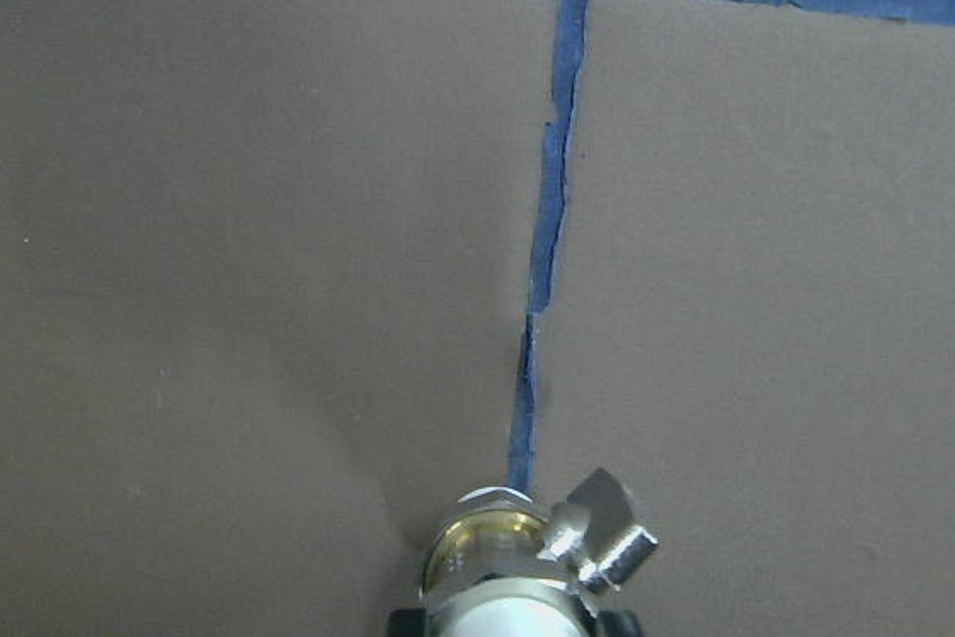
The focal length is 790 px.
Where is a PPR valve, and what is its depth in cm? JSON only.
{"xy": [516, 568], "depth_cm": 18.2}
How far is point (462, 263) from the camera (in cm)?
23.8
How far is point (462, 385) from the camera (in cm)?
23.8
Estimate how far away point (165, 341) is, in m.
0.237
